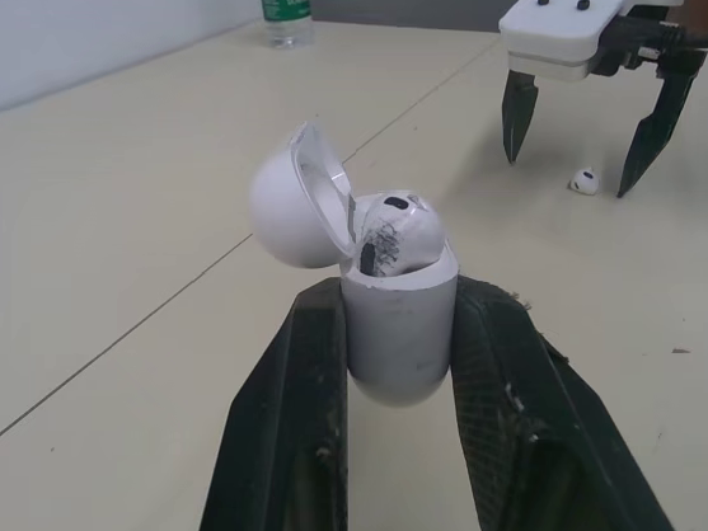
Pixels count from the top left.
Kindly provide the distance between the surface at (627, 164) and the surface at (26, 418). Measure in cm. Leave out the unit.
35

Locate an earbud case and estimate the distance from the camera (cm). (Use absent if it's out of view.)
(394, 329), 8 centimeters

